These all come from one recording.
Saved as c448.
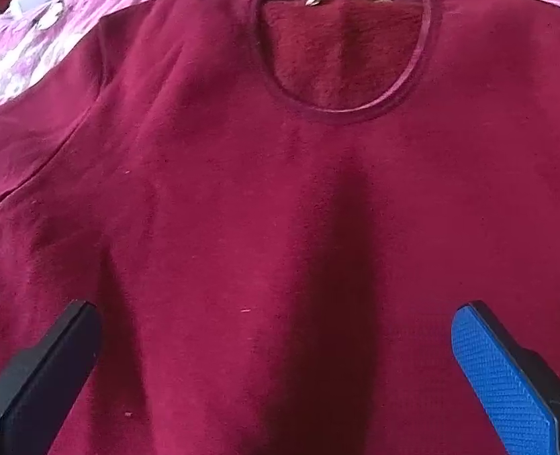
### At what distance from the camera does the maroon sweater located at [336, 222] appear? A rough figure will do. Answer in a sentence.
Along the camera's viewing axis, the maroon sweater located at [336, 222] is 7 in out.

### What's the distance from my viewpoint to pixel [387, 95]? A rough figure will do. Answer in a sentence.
The z-distance from the camera to pixel [387, 95] is 8 in.

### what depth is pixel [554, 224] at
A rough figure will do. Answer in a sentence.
From the lens, pixel [554, 224] is about 6 in away.

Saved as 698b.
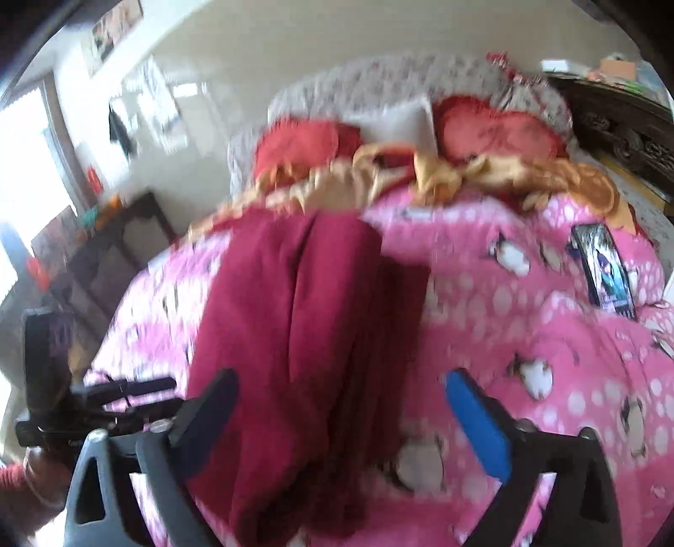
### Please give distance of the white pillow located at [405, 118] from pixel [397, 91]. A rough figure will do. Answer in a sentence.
The distance of the white pillow located at [405, 118] from pixel [397, 91] is about 6 in.

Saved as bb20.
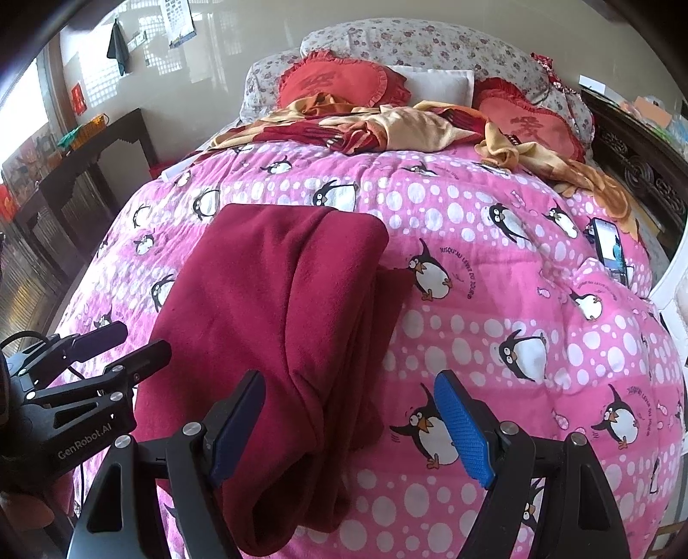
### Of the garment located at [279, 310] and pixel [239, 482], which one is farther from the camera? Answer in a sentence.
Ranking pixel [239, 482] and the garment located at [279, 310] by depth, the farther comes out as the garment located at [279, 310].

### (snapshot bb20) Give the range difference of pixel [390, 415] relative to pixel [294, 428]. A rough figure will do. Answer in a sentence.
Compared with pixel [294, 428], pixel [390, 415] is farther from the lens by 2 in.

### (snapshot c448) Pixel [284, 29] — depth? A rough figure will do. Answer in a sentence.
Pixel [284, 29] is at a depth of 8 in.

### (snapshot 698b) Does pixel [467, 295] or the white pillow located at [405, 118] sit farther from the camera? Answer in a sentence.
Of pixel [467, 295] and the white pillow located at [405, 118], the more remote from the camera is the white pillow located at [405, 118].

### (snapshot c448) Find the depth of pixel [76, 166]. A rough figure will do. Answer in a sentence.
Relative to the camera, pixel [76, 166] sits at a depth of 8 in.

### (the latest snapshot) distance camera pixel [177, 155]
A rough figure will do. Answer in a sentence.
The distance between the camera and pixel [177, 155] comes out to 49 in.

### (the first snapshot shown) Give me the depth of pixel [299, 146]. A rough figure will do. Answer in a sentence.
Along the camera's viewing axis, pixel [299, 146] is 8 in out.

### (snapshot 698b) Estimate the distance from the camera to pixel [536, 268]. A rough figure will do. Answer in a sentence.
Pixel [536, 268] is at a depth of 7 in.

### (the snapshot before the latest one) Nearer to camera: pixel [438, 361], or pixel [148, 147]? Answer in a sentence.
Depth-wise, of pixel [438, 361] and pixel [148, 147], the nearer is pixel [438, 361].

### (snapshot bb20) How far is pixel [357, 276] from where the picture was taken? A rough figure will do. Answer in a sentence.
Pixel [357, 276] sits 6 in from the camera.

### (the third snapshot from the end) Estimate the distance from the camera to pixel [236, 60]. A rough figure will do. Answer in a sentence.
In camera coordinates, pixel [236, 60] has a depth of 9 in.

